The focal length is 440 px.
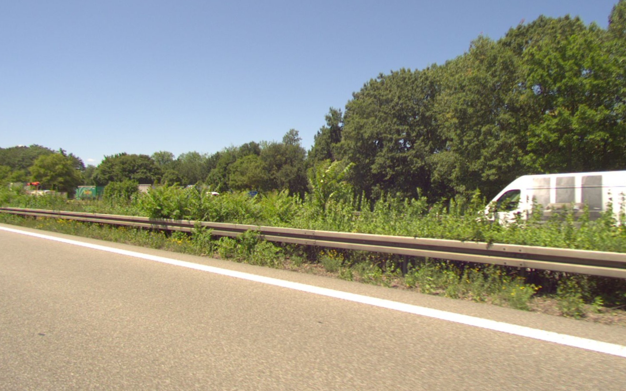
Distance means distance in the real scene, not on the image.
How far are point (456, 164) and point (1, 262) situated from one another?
3971 cm

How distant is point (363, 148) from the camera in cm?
5615

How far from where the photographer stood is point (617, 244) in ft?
17.8

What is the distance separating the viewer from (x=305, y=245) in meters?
9.49

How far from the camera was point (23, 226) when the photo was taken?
20.6 m

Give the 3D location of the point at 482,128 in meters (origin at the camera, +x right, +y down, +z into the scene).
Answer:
(14.06, -5.37, 35.85)

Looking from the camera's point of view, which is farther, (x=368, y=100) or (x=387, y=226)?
(x=368, y=100)

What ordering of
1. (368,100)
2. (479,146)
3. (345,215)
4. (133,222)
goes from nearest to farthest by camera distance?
(345,215) → (133,222) → (479,146) → (368,100)

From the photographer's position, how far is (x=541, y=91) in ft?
129

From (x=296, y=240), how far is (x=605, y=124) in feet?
116

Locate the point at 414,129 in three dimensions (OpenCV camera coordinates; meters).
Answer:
(11.54, -7.21, 49.02)

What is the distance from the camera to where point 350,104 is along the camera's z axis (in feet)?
205

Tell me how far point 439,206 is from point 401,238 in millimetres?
1685

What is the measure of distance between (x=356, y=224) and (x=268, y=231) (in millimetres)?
1904

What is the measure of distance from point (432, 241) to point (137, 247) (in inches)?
325

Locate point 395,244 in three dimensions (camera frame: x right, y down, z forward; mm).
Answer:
(1403, 798, 7395)

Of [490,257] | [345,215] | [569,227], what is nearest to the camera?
[490,257]

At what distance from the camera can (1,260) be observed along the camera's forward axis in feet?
33.2

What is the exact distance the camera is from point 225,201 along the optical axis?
1146 centimetres

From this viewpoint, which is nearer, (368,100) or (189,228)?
(189,228)

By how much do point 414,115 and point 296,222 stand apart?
41.8 metres

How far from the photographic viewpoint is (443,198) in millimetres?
8150

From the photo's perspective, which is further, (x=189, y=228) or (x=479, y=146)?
(x=479, y=146)
